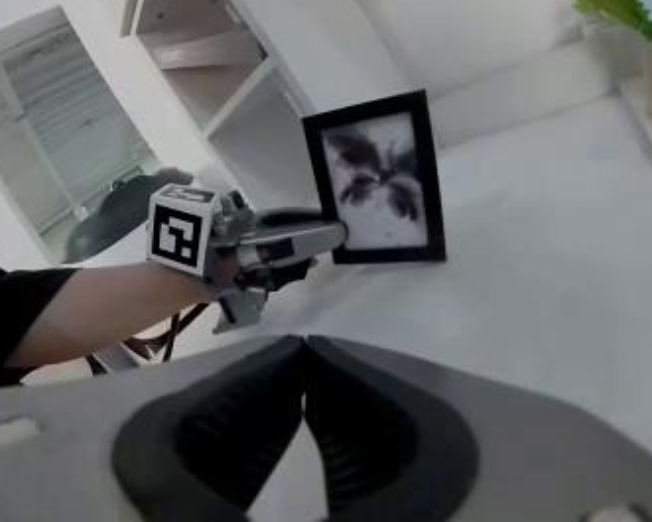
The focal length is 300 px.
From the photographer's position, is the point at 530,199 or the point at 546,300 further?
the point at 530,199

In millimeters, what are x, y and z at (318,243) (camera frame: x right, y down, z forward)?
(-7, -16, 283)

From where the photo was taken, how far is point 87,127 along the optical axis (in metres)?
2.562

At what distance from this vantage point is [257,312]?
32.2 centimetres

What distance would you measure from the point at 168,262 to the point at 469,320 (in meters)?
0.266

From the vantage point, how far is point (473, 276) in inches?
9.70

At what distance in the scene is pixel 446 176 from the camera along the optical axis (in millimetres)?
404

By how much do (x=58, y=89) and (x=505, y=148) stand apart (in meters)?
3.315

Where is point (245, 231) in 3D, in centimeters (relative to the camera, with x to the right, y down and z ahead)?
(-8.0, -2.8, 28.7)

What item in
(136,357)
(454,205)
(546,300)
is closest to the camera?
(546,300)

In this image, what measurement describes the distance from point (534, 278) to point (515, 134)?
0.278m

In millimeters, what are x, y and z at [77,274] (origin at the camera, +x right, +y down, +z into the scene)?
(-269, 28, 270)

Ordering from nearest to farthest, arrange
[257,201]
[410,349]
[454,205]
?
1. [410,349]
2. [454,205]
3. [257,201]

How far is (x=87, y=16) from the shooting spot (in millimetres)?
876

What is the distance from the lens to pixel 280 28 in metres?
0.272

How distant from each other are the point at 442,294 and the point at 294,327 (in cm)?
16.5

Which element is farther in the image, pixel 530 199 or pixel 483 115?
pixel 483 115

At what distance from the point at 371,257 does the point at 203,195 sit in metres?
0.180

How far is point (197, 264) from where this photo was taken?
0.265m

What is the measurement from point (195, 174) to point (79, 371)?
0.910m

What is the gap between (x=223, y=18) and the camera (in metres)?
0.471

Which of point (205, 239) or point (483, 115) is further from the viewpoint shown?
point (483, 115)

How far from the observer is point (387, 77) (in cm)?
39.8
